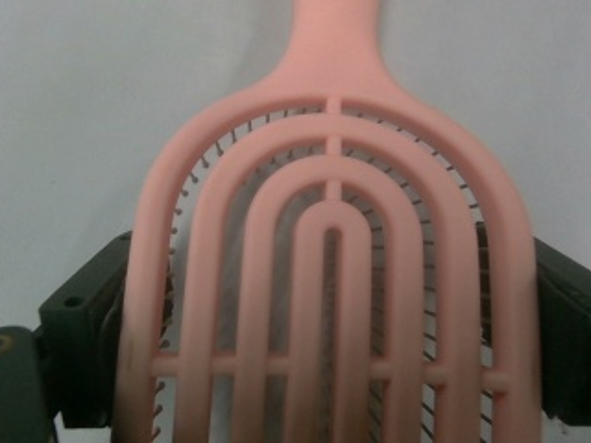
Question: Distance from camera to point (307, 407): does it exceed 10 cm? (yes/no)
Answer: No.

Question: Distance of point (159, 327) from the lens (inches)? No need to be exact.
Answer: 3 in.

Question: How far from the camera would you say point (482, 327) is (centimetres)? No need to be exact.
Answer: 8 cm.

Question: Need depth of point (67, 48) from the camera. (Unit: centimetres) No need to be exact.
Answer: 12 cm.

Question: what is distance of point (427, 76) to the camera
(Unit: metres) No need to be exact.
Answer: 0.12 m.

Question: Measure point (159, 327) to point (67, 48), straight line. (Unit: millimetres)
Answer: 96 mm.

